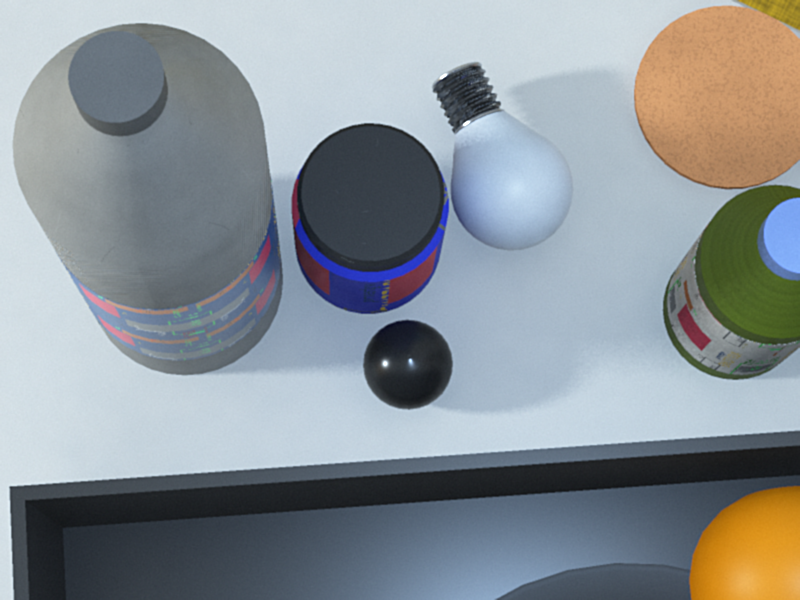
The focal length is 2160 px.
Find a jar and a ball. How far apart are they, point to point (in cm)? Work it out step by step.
Jar: pixel (369, 218), depth ~ 89.0 cm
Ball: pixel (407, 364), depth ~ 93.7 cm
Difference across the image ~ 6.3 cm
Depth difference = 93.7 - 89.0 = 4.7 cm
Total distance = sqrt(difference across the image**2 + depth difference**2) = sqrt(6.3**2 + 4.7**2) = 7.9 cm
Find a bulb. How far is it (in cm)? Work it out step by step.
Pixel: (501, 166)
Edge pixels: (451, 196), (527, 126)
Size in the image = sqrt((527 - 451)**2 + (196 - 126)**2) = 103 px
True size ~ 4.5 cm
Depth = focal length * true size / size in the image = 2160 * 4.5 / 103 = 94.4 cm
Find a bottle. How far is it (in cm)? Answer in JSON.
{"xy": [155, 193], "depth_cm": 71.9}
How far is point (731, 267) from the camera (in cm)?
86.7
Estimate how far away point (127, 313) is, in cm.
83.9
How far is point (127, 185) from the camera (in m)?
0.714
